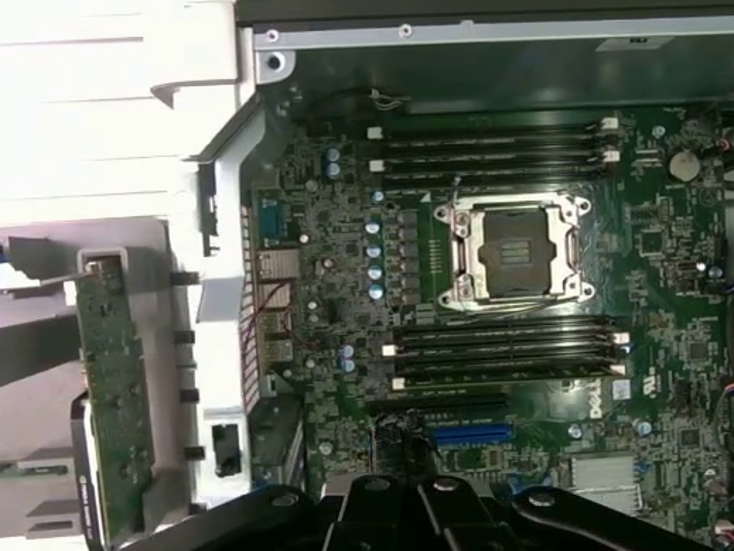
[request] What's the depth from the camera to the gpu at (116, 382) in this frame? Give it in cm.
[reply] About 32.3 cm
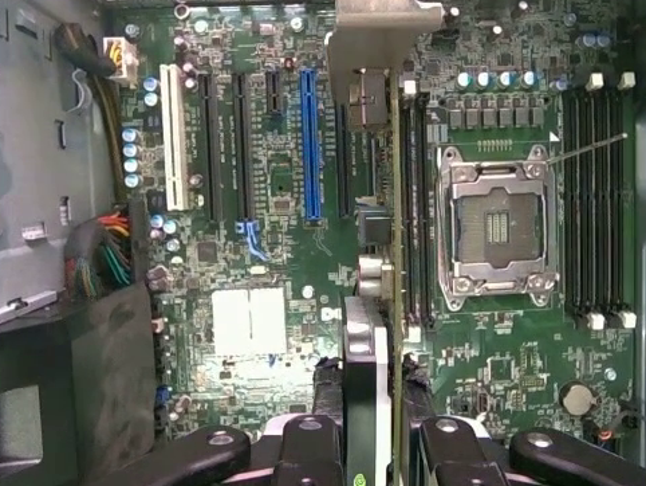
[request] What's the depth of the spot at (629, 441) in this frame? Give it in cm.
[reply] About 34.8 cm
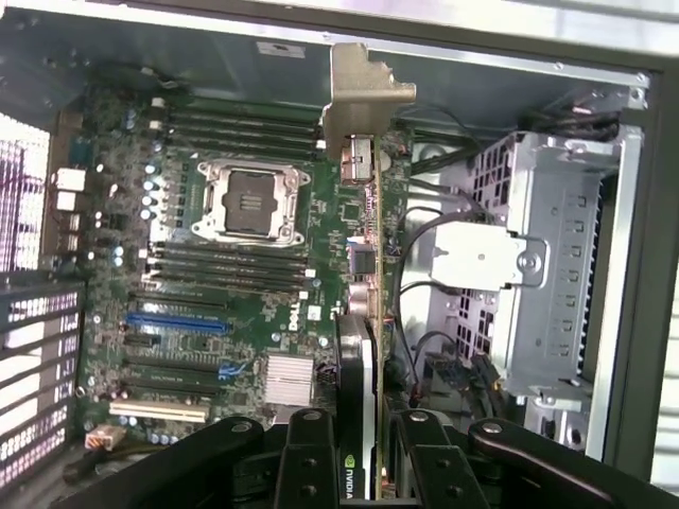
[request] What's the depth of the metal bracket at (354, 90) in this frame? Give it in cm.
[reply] About 12.4 cm
